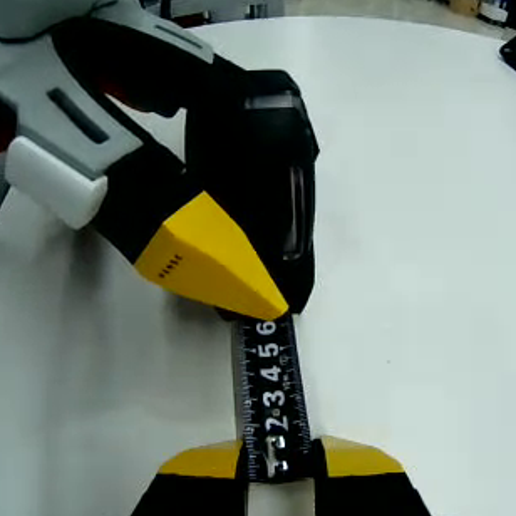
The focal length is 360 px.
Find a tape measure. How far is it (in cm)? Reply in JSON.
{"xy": [273, 416], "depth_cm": 11.8}
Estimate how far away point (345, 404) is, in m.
0.132
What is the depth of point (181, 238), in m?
0.096
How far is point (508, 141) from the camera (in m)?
0.231
